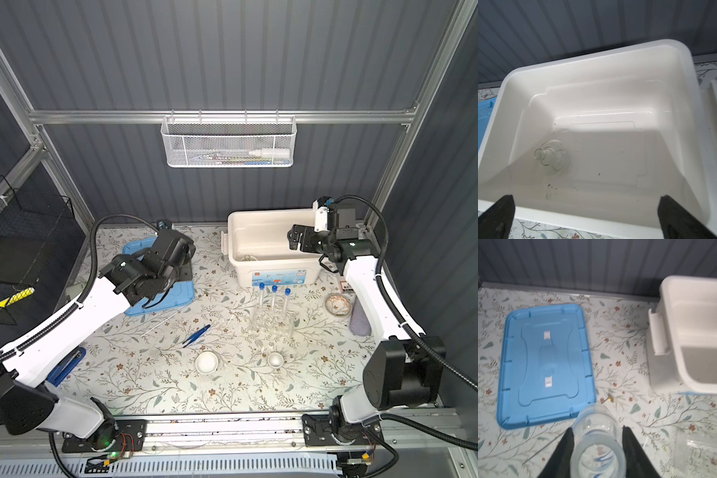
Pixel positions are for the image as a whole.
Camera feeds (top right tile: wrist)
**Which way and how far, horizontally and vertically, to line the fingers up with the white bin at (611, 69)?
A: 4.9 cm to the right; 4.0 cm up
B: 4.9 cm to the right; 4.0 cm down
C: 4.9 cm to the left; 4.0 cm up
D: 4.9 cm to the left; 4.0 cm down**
A

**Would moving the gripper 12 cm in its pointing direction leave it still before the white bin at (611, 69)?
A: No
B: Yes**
B

